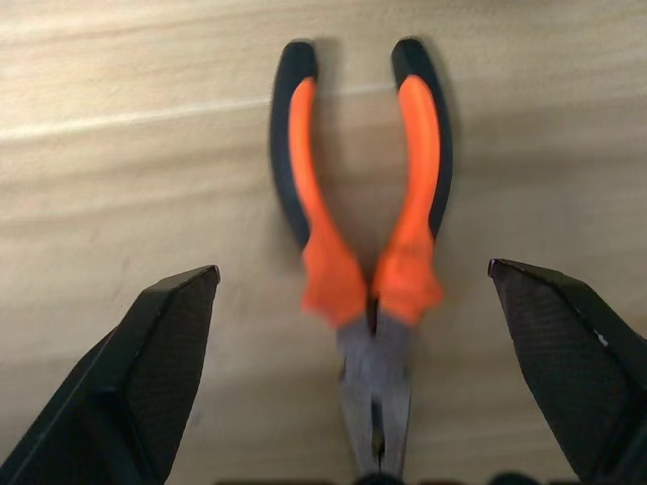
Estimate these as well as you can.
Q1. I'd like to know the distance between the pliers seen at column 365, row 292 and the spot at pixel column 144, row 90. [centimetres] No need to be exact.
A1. Around 11 centimeters

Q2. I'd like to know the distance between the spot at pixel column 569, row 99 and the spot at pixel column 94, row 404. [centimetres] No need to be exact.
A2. Around 16 centimeters

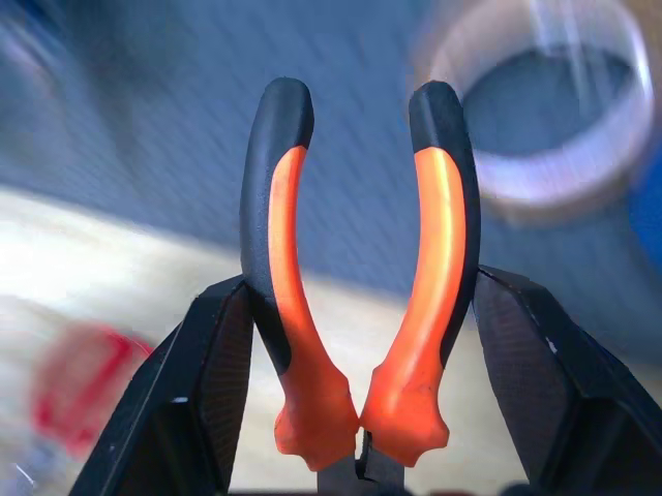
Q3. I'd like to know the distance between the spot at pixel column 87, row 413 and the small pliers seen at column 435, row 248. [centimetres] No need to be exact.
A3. Around 30 centimeters

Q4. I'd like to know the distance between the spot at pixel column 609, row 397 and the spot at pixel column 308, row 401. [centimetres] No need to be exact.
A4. Around 5 centimeters

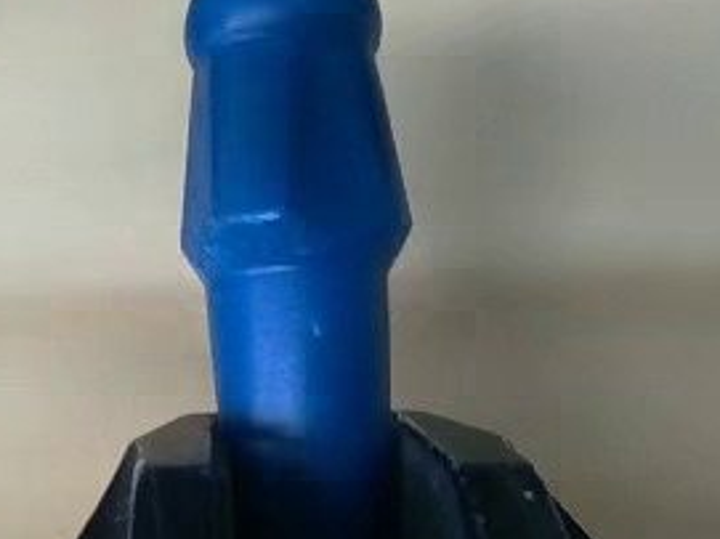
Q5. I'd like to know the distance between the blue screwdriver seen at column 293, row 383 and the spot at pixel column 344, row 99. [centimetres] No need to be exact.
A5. Around 3 centimeters

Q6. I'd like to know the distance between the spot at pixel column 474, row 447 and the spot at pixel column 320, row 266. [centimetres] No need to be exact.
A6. Around 2 centimeters

